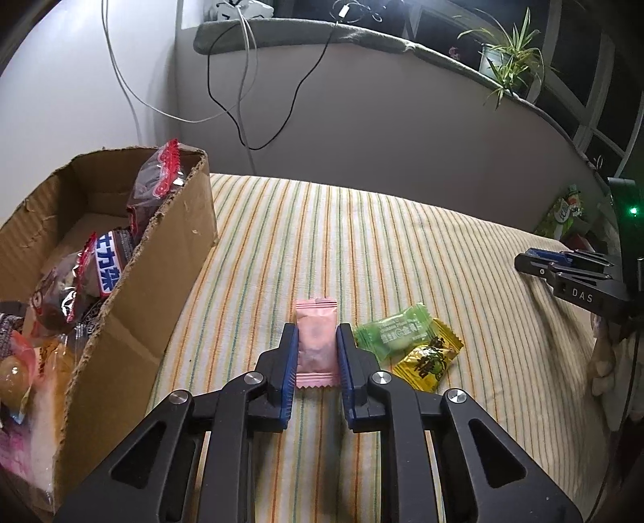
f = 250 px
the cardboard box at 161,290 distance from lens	96 mm
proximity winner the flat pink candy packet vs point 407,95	the flat pink candy packet
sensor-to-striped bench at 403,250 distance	183 mm
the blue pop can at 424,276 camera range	not visible
